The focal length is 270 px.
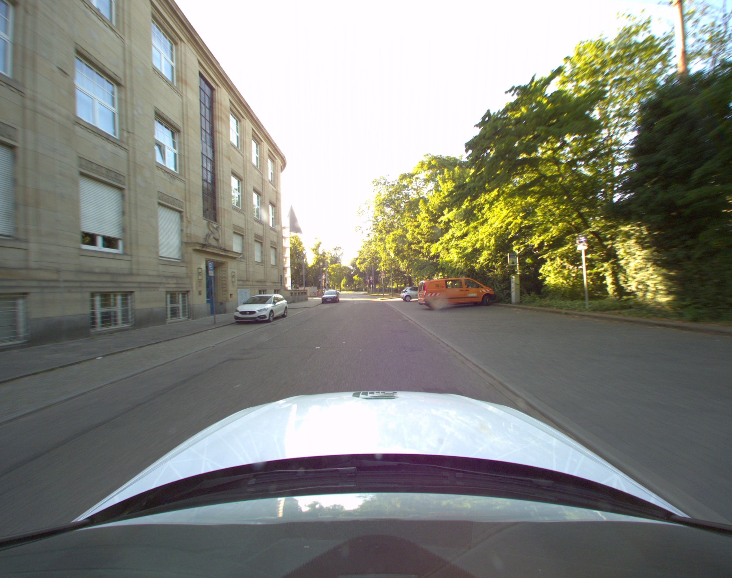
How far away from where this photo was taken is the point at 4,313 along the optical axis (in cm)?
745

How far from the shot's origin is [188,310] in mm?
14489

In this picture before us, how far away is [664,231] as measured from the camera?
8.25 metres

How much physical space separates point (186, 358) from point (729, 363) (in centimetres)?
1064

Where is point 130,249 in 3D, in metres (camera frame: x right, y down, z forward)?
(-9.98, -1.57, 11.33)

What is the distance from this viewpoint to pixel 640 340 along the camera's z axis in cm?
620

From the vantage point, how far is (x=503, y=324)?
31.6 ft

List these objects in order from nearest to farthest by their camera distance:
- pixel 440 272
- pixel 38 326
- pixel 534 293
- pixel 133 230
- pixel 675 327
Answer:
pixel 675 327 → pixel 38 326 → pixel 133 230 → pixel 534 293 → pixel 440 272

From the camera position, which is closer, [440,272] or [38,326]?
[38,326]

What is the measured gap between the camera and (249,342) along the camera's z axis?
8.65 meters

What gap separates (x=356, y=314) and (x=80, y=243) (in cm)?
1199

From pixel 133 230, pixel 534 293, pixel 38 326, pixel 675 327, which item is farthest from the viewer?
pixel 534 293

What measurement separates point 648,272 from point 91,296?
18.8 meters

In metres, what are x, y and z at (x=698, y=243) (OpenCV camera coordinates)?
(9.09, -1.20, 7.60)

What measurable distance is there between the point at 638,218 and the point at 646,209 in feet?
1.20

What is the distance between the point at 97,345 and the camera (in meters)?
8.29

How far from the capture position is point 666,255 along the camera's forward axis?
26.5ft

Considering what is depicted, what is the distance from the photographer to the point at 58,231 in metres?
8.71

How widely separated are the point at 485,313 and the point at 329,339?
8.38m

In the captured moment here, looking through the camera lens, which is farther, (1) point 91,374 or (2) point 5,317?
(2) point 5,317

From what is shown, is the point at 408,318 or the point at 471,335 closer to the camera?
the point at 471,335

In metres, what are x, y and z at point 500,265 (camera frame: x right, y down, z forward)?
(8.23, -1.35, 17.42)

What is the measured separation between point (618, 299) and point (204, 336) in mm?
16486
